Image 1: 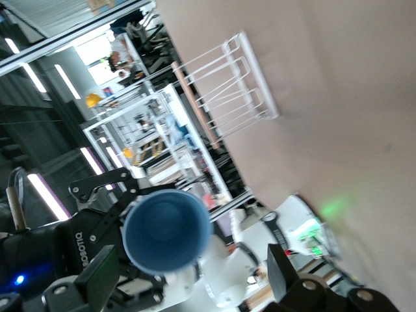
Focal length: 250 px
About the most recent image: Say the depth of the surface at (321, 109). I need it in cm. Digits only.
49.7
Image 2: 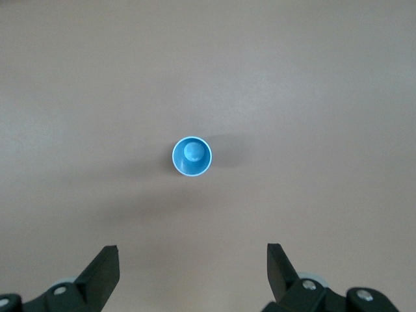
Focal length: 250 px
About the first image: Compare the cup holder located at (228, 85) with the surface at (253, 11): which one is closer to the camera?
surface at (253, 11)
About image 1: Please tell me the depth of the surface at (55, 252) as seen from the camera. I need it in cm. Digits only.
21.6
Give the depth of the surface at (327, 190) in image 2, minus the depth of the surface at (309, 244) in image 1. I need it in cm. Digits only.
-26.2
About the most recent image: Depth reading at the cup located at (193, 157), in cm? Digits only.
59.3
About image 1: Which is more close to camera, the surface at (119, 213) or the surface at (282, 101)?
surface at (119, 213)
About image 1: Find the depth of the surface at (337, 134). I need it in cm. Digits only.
49.1
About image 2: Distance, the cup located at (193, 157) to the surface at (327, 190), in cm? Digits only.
33.4
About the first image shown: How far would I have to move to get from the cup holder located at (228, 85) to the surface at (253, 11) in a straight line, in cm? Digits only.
36.6
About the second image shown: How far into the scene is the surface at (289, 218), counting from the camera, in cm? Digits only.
61.5
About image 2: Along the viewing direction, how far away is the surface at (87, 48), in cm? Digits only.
56.6
